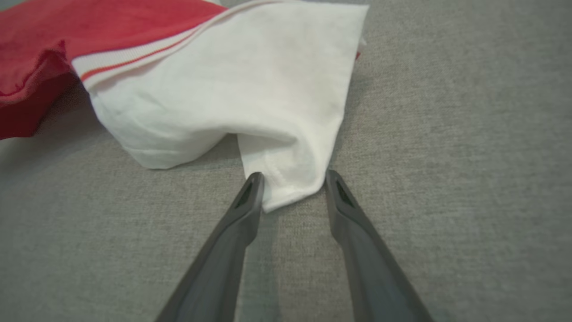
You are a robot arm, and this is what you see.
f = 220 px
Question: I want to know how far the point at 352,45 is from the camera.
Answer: approximately 9.5 cm

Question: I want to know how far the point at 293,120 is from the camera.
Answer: approximately 10.3 cm

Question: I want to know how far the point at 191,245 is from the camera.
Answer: approximately 10.4 cm

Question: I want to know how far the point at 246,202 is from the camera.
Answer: approximately 8.9 cm

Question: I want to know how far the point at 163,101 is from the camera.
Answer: approximately 10.2 cm

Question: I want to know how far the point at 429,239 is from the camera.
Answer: approximately 8.0 cm

